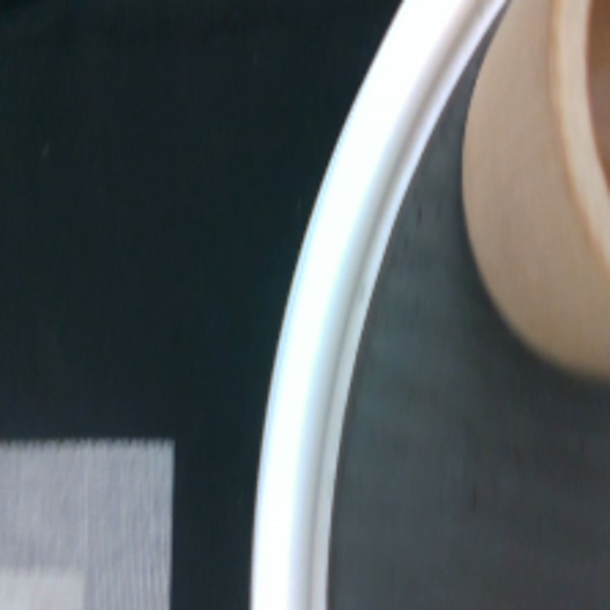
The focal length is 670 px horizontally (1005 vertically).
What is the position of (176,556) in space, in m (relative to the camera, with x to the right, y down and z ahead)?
(-0.063, 0.083, 0.333)

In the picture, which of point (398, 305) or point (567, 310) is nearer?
point (567, 310)

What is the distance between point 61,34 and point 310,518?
0.274 meters

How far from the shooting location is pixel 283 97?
13.52 inches

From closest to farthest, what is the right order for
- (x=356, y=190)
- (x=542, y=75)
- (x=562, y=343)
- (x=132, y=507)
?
(x=542, y=75)
(x=562, y=343)
(x=356, y=190)
(x=132, y=507)

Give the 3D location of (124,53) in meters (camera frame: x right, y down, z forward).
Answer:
(-0.094, -0.087, 0.353)

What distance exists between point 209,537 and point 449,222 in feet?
0.705

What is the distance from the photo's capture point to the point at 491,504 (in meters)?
0.152

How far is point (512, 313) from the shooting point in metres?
0.135

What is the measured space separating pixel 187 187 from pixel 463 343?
21.9 centimetres

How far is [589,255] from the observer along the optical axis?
0.084 meters

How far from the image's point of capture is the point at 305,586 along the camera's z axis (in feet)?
0.492

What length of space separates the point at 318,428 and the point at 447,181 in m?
0.048

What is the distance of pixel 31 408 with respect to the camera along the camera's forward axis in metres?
0.344

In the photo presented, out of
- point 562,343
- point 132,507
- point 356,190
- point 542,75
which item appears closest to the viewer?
point 542,75

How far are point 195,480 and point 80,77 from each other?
0.497 feet

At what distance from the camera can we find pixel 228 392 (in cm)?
33.6

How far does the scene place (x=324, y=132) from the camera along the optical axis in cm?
34.0

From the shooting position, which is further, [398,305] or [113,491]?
[113,491]

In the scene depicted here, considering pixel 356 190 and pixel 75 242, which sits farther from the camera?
pixel 75 242

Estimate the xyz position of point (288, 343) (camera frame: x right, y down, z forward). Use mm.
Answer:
(-4, 6, 149)

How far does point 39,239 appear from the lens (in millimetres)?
350

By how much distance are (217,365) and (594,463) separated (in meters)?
0.216
